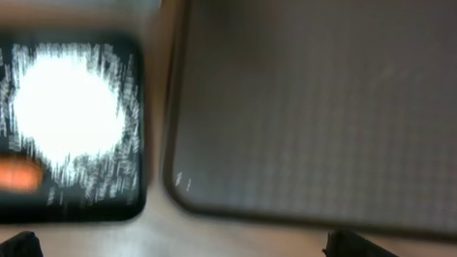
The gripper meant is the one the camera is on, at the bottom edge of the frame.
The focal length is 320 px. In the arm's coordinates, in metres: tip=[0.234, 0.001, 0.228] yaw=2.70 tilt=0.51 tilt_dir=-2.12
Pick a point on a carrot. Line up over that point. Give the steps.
Carrot: at (1, 173)
Where the gripper would land: (166, 178)
Offset right in the picture ≈ -0.160 m
Offset up in the picture ≈ 0.006 m
Picture right, in the arm's axes = (cos(yaw), sin(yaw)) = (cos(2.70), sin(2.70)) = (-0.904, 0.427)
Picture up, in the arm's axes = (-sin(yaw), cos(yaw)) = (-0.427, -0.904)
Move = offset right × picture right + offset up × picture up = -0.160 × (-0.904, 0.427) + 0.006 × (-0.427, -0.904) = (0.142, -0.074) m
Goal = tip + move = (0.234, 0.001) + (0.142, -0.074) = (0.376, -0.073) m
Distance to move = √(0.142² + (-0.074)²) = 0.160 m
Already lined up (within 0.02 m)? 0.160 ≥ 0.02, so no
